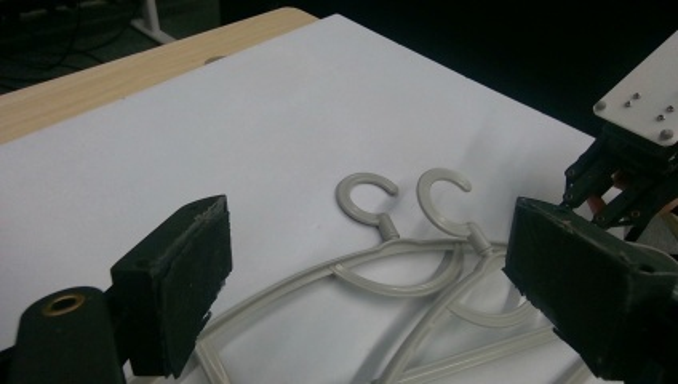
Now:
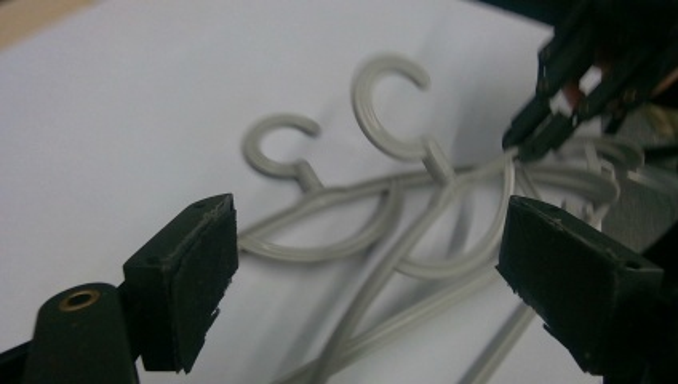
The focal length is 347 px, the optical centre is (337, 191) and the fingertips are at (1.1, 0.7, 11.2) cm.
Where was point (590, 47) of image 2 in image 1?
[607, 172]
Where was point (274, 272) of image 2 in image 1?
[356, 300]
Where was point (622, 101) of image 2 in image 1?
[631, 218]
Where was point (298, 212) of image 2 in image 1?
[377, 253]
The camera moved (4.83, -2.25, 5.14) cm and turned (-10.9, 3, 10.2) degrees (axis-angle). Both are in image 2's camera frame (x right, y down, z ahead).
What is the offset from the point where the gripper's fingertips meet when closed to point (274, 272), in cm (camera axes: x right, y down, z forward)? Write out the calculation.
Match in image 1: (356, 300)
Lens distortion: small
Without the rotation = (356, 300) rotated by (10.9, -3, -10.2) degrees = (350, 228)
Shift in x = 350 - 274 = 76 px
Pixels from centre = 350 - 337 = 13 px
Depth = (focal length * move right - pixels from centre * move ahead) / shift = (347 * 4.83 - 13 * 5.14) / 76 = (1676.01 - 66.82) / 76 = 1609.19 / 76 = 21.2 cm
Right of the camera = (x - centre x) * depth / focal length = (274 - 337) * 21.2 / 347 = -3.8 cm
Down from the camera = (y - centre y) * depth / focal length = (272 - 191) * 21.2 / 347 = 4.9 cm
Offset = (right, down, depth) - fingertips = (-3.8, 4.9, 21.2) - (1.1, 0.7, 11.2) = (-4.9, 4.2, 10.0) cm
Would the fingertips close on that exact spot? no
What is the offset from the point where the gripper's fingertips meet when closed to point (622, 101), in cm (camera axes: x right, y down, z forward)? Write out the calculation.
Match in image 1: (631, 218)
Lens distortion: too large to triangulate
Estimated depth ≈ 19.4 cm
Right of the camera ≈ 16.1 cm
Down from the camera ≈ -5.1 cm
Offset = (right, down, depth) - fingertips = (16.1, -5.1, 19.4) - (1.1, 0.7, 11.2) = (15.0, -5.8, 8.2) cm
Would the fingertips close on that exact spot? no
